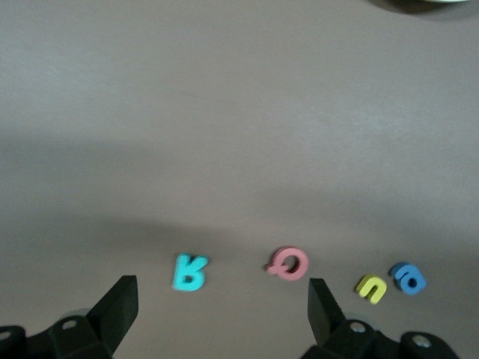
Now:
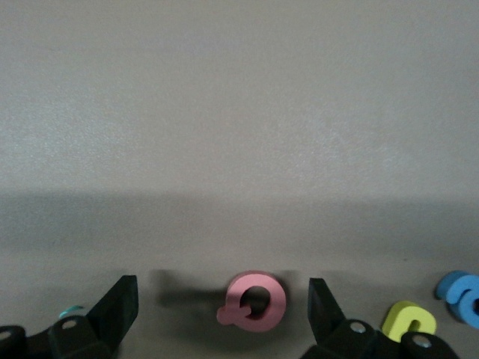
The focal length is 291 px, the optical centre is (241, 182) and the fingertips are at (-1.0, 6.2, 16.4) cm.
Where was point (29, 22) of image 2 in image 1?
[185, 76]
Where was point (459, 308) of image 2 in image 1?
[401, 282]
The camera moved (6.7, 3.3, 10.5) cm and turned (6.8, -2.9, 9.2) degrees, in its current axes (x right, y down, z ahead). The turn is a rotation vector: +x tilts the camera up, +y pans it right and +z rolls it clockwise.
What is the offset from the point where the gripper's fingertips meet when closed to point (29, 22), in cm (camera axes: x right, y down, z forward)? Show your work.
In image 1: (185, 76)
Lens distortion: small
With the camera's turn undone = (185, 76) rotated by (-6.8, 2.9, -9.2) degrees = (189, 123)
Shift in x = 189 - 29 = 160 px
Pixels from centre = 189 - 241 = -52 px
Depth = (focal length × move right - pixels from centre × move ahead) / shift = (291 × 6.7 - (-52) × 10.5) / 160 = (1949.7 - (-546)) / 160 = 2495.7 / 160 = 15.6 cm
Right of the camera ≈ -11.5 cm
Down from the camera ≈ -8.7 cm
Offset = (right, down, depth) - fingertips = (-11.5, -8.7, 15.6) - (-1.0, 6.2, 16.4) = (-10.5, -14.9, -0.8) cm
Between the fingers? no
